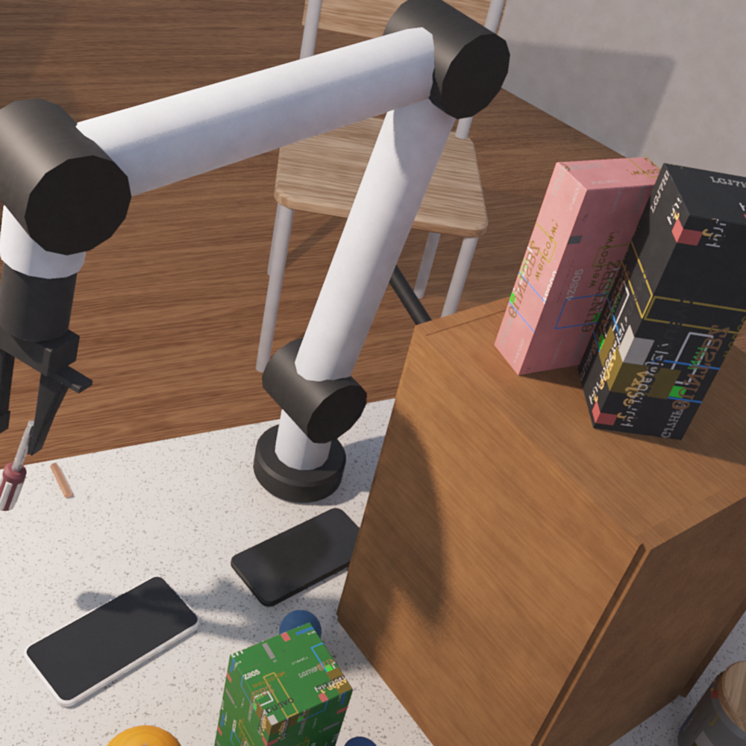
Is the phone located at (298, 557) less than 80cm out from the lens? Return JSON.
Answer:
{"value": false}
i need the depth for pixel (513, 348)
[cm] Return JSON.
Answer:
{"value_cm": 80.5}
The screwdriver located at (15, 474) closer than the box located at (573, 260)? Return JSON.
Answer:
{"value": false}
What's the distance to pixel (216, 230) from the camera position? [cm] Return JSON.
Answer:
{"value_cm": 269.7}
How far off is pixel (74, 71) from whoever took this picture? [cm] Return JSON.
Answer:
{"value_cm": 323.2}
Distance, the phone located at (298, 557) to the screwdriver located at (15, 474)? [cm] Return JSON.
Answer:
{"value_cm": 32.8}
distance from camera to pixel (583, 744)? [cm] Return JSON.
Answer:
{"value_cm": 93.8}
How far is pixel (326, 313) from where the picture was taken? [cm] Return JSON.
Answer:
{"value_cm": 105.9}
